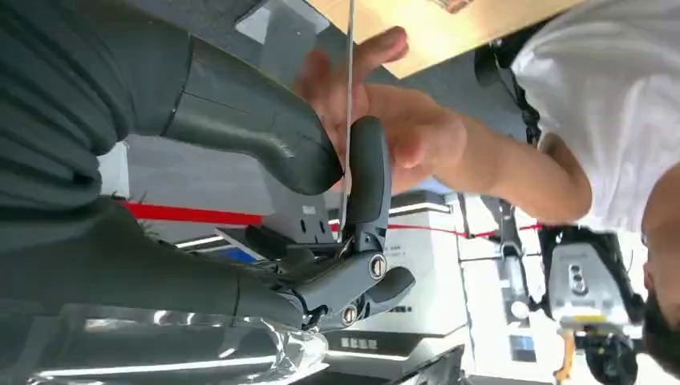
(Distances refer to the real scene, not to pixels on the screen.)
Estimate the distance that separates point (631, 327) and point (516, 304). Roughly 0.48m
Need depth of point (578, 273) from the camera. Roughly 1.58m
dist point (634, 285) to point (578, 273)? Roughly 0.20m
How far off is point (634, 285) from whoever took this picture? Roughly 1.44m
